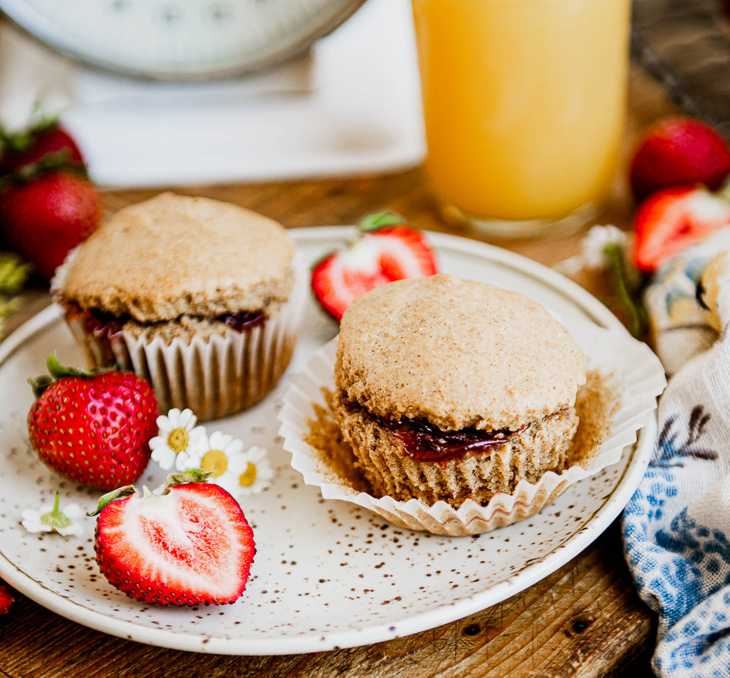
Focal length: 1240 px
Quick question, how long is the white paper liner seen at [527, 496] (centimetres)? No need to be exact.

11

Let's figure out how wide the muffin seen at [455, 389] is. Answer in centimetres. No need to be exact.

7

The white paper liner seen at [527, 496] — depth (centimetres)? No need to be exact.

34

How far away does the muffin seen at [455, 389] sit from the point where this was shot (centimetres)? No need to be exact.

33

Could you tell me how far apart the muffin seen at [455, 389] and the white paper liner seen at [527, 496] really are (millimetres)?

36

